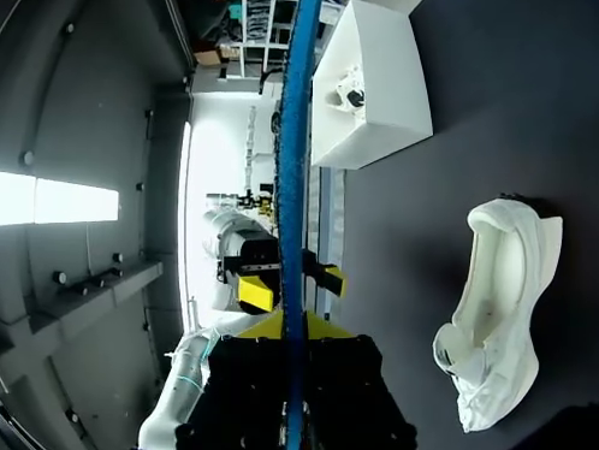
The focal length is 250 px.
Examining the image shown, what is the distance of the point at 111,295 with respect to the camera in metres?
2.547

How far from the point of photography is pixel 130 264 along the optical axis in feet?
12.455

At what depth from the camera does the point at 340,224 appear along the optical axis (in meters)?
0.896

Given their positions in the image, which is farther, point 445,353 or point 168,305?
point 168,305

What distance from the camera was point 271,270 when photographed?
288mm

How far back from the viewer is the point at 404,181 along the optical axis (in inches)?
19.56

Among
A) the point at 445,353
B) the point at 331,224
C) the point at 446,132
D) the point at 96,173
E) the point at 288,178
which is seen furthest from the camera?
the point at 96,173

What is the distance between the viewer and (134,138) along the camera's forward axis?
3625 mm

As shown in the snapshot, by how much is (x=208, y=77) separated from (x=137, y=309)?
4.884 m

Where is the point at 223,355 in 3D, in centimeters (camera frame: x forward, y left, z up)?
(7.5, 2.6, -4.5)

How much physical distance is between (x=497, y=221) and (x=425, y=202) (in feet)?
0.886

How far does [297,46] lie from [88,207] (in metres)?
2.265

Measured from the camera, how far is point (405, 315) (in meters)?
0.472

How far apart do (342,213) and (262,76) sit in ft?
13.325

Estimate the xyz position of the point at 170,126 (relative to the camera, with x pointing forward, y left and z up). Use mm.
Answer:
(4285, 2572, 1942)

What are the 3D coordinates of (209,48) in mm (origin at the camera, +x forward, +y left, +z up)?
(3521, 1604, 3160)

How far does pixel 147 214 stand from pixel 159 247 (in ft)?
2.261

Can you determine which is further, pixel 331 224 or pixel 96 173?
pixel 96 173

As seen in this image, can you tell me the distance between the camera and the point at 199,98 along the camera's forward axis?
14.555ft

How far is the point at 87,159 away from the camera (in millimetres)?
2393

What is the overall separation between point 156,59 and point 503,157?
4879 millimetres

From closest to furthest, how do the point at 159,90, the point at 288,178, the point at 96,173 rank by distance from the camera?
the point at 288,178, the point at 96,173, the point at 159,90

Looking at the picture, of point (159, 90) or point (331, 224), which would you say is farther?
point (159, 90)
